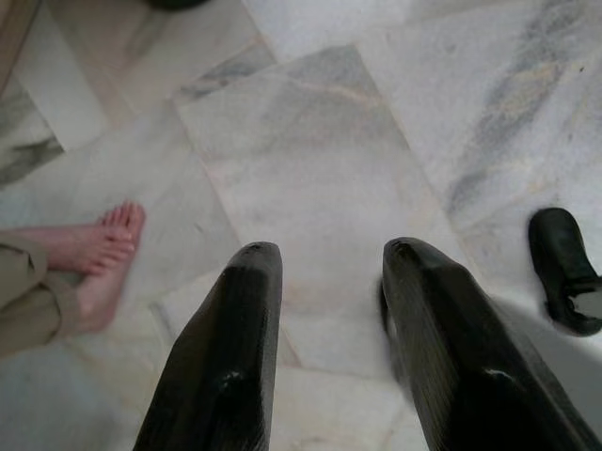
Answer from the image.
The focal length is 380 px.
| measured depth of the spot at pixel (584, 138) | 59.4 centimeters |
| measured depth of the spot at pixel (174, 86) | 70.3 centimeters |
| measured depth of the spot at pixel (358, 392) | 64.5 centimeters |
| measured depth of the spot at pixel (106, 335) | 73.6 centimeters |
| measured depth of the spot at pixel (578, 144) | 59.5 centimeters |
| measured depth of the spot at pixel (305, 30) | 66.0 centimeters |
